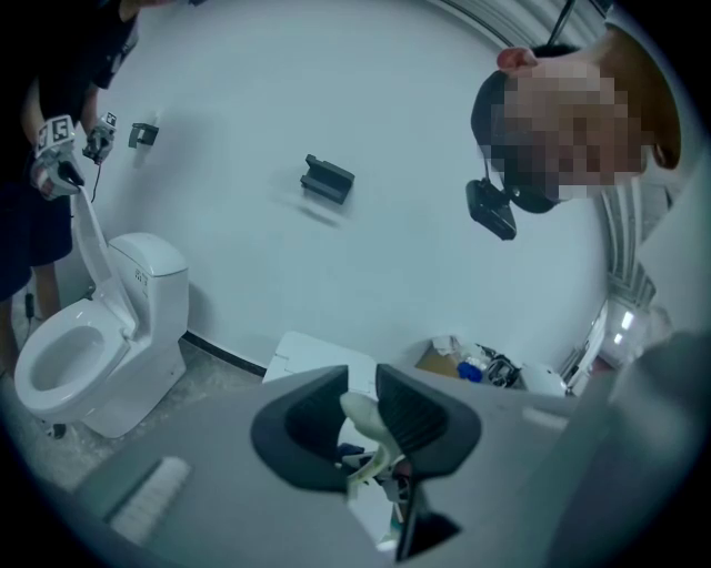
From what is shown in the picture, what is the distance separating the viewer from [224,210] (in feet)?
1.852

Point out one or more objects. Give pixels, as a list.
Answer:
- handle [364,413]

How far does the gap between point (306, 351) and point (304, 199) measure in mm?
577

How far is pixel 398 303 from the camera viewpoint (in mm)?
753

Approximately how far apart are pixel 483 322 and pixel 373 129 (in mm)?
1117

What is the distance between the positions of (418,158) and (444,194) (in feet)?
0.608

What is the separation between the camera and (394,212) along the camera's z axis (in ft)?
2.042

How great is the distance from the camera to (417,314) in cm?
78.1

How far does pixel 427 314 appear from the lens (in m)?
0.784

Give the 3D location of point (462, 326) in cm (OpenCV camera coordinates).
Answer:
(58.3, 24.5, 83.0)

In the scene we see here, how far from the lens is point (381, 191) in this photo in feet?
1.946

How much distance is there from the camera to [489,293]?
0.773 meters

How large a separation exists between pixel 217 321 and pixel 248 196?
0.660 m

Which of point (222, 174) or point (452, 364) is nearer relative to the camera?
point (222, 174)

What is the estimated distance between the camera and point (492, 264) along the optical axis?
2.359ft

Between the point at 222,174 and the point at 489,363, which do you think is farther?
the point at 489,363

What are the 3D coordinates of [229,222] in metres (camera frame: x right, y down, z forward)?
(-0.547, -0.258, 0.584)
